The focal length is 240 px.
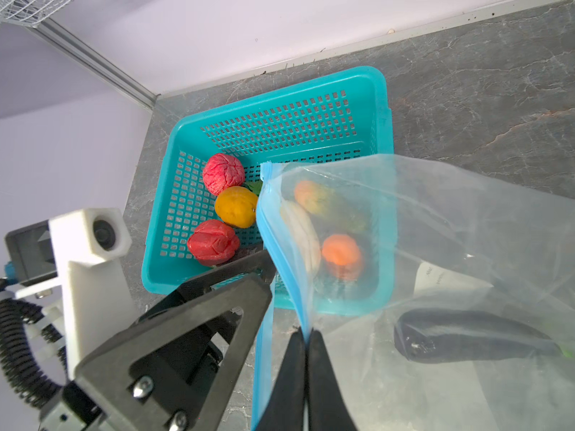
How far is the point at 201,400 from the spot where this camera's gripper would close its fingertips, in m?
0.065

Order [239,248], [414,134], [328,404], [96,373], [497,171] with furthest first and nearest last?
1. [239,248]
2. [414,134]
3. [497,171]
4. [96,373]
5. [328,404]

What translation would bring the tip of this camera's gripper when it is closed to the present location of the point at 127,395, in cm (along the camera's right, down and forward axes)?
(-7.1, 2.2, 1.1)

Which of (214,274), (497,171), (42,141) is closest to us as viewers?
(214,274)

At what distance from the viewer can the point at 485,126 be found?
0.295 metres

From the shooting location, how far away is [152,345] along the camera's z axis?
0.367 feet

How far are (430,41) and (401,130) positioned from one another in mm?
148

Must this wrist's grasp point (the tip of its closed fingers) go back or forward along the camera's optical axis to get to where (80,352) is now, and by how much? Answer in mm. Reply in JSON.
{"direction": "forward", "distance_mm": 22}

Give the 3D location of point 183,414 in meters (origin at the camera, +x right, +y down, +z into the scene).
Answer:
(-0.046, 0.083, 0.115)

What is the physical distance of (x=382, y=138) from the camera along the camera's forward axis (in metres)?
0.247

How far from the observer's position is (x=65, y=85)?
564 mm

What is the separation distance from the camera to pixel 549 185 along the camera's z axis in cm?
25.2

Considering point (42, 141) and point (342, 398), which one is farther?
point (42, 141)

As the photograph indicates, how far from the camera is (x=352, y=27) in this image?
417mm

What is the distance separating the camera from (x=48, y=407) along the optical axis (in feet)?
0.378

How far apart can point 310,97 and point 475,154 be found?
22.6 centimetres

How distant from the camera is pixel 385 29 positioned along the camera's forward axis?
408mm

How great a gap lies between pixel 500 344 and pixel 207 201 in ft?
1.458

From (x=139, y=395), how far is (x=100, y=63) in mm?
747

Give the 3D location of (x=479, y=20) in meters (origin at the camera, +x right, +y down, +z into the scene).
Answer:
(0.286, -0.273, 0.330)

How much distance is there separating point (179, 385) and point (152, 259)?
0.968 ft

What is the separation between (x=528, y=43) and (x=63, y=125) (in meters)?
0.856

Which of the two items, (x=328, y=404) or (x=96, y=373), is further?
(x=96, y=373)

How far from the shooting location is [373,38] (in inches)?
16.49

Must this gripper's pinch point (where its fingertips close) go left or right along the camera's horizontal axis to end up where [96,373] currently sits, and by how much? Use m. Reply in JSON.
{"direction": "left", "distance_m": 0.082}

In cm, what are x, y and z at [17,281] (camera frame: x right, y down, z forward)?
(-13.8, 3.1, 13.7)

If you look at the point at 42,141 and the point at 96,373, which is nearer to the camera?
the point at 96,373
